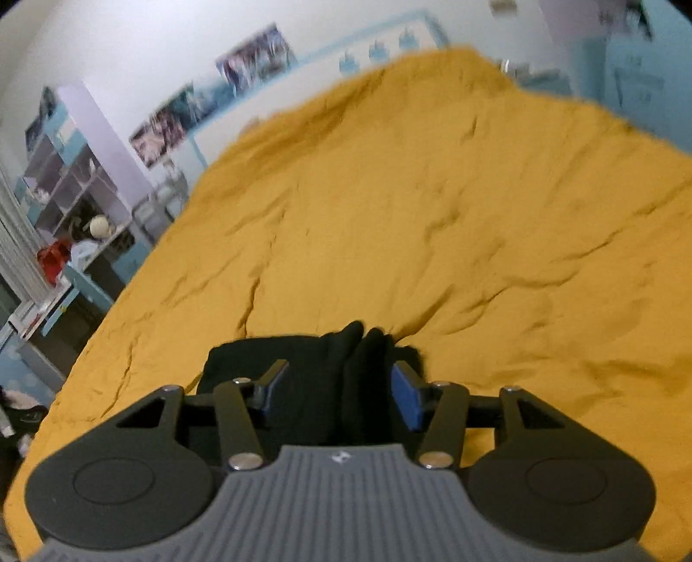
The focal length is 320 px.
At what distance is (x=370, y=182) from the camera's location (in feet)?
2.36

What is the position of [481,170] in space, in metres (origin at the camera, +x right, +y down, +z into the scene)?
(0.240, -0.212, 0.500)

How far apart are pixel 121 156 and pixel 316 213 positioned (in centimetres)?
211.6

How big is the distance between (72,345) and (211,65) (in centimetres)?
250.7

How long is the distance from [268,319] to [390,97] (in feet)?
4.13

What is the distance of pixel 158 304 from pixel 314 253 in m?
0.56

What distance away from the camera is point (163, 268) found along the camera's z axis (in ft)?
3.58

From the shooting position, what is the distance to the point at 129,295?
103.9cm

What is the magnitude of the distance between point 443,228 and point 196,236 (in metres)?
1.08

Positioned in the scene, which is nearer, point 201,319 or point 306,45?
point 201,319

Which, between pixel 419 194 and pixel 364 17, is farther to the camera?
pixel 364 17

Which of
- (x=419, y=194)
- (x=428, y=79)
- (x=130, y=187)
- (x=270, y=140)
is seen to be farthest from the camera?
(x=130, y=187)

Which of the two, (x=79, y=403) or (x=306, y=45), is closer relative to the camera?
(x=79, y=403)

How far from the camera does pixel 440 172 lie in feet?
1.90

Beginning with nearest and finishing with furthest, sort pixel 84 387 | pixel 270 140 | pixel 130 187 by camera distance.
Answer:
pixel 84 387 < pixel 270 140 < pixel 130 187

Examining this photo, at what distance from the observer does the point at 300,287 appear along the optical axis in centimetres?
51.7

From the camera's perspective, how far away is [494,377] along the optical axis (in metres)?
0.23

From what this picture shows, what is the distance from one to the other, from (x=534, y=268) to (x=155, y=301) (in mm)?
955

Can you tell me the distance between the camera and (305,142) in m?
1.42

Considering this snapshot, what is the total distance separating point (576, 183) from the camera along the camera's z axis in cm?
33.8

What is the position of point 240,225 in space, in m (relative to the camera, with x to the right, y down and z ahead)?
(-0.349, -0.228, 1.048)

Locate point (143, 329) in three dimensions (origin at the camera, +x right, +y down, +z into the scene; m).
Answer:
(-0.531, 0.097, 0.741)

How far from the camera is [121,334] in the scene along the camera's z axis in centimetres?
79.4
